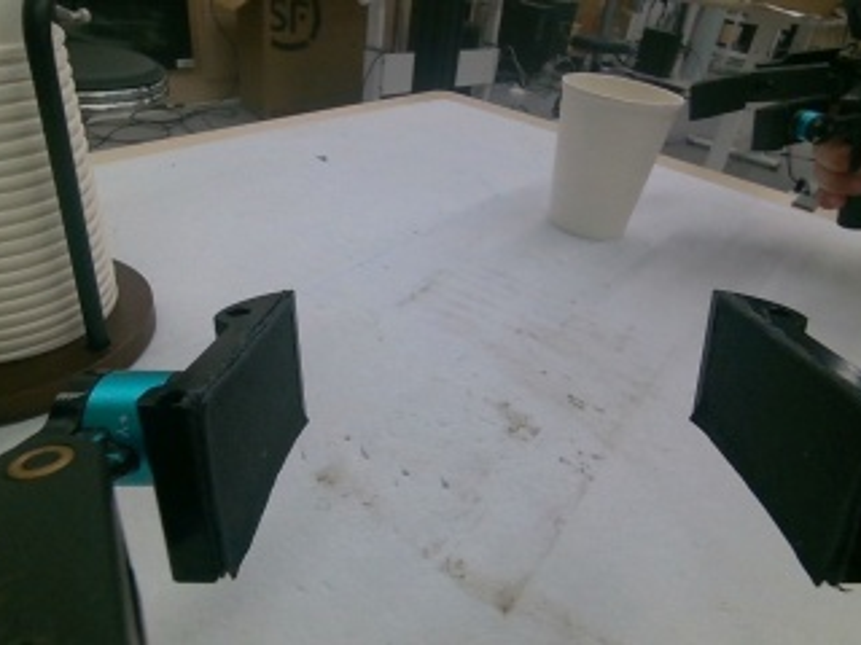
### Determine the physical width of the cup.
6.1 cm

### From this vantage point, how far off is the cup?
34.9 cm

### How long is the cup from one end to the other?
10.6 cm

